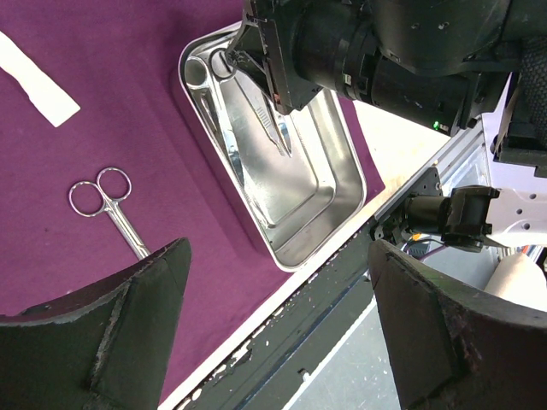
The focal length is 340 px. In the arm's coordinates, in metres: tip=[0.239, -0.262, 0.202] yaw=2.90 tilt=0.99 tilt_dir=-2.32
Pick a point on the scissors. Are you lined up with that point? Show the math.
Scissors: at (111, 204)
Where the gripper would land if lowered straight down: (157, 217)
Error right in the image ≈ -0.039 m
Error up in the image ≈ 0.014 m
Image right, in the arm's axes = (cos(yaw), sin(yaw)) = (cos(2.90), sin(2.90)) = (-0.971, 0.239)
Image up, in the arm's axes = (-sin(yaw), cos(yaw)) = (-0.239, -0.971)
Move = error right * image right + error up * image up = -0.039 * (-0.971, 0.239) + 0.014 * (-0.239, -0.971) = (0.035, -0.023) m
Goal = tip + move = (0.239, -0.262) + (0.035, -0.023) = (0.274, -0.285) m
Distance to move = sqrt(0.035^2 + (-0.023)^2) = 0.042 m
Lined up (within 0.02 m)? 0.042 >= 0.02, so no
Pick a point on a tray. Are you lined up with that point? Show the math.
Tray: at (287, 170)
Where the gripper would land if lowered straight down: (157, 217)
Error right in the image ≈ 0.151 m
Error up in the image ≈ 0.048 m
Image right, in the arm's axes = (cos(yaw), sin(yaw)) = (cos(2.90), sin(2.90)) = (-0.971, 0.239)
Image up, in the arm's axes = (-sin(yaw), cos(yaw)) = (-0.239, -0.971)
Move = error right * image right + error up * image up = 0.151 * (-0.971, 0.239) + 0.048 * (-0.239, -0.971) = (-0.158, -0.011) m
Goal = tip + move = (0.239, -0.262) + (-0.158, -0.011) = (0.081, -0.273) m
Distance to move = sqrt((-0.158)^2 + (-0.011)^2) = 0.158 m
Lined up (within 0.02 m)? 0.158 >= 0.02, so no
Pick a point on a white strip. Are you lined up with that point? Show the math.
White strip: at (48, 97)
Where the gripper would land if lowered straight down: (157, 217)
Error right in the image ≈ -0.081 m
Error up in the image ≈ 0.094 m
Image right, in the arm's axes = (cos(yaw), sin(yaw)) = (cos(2.90), sin(2.90)) = (-0.971, 0.239)
Image up, in the arm's axes = (-sin(yaw), cos(yaw)) = (-0.239, -0.971)
Move = error right * image right + error up * image up = -0.081 * (-0.971, 0.239) + 0.094 * (-0.239, -0.971) = (0.056, -0.111) m
Goal = tip + move = (0.239, -0.262) + (0.056, -0.111) = (0.295, -0.373) m
Distance to move = sqrt(0.056^2 + (-0.111)^2) = 0.124 m
Lined up (within 0.02 m)? 0.124 >= 0.02, so no
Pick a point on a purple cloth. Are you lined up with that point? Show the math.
Purple cloth: at (111, 51)
Where the gripper would land if lowered straight down: (157, 217)
Error right in the image ≈ -0.037 m
Error up in the image ≈ 0.138 m
Image right, in the arm's axes = (cos(yaw), sin(yaw)) = (cos(2.90), sin(2.90)) = (-0.971, 0.239)
Image up, in the arm's axes = (-sin(yaw), cos(yaw)) = (-0.239, -0.971)
Move = error right * image right + error up * image up = -0.037 * (-0.971, 0.239) + 0.138 * (-0.239, -0.971) = (0.003, -0.143) m
Goal = tip + move = (0.239, -0.262) + (0.003, -0.143) = (0.242, -0.405) m
Distance to move = sqrt(0.003^2 + (-0.143)^2) = 0.143 m
Lined up (within 0.02 m)? 0.143 >= 0.02, so no
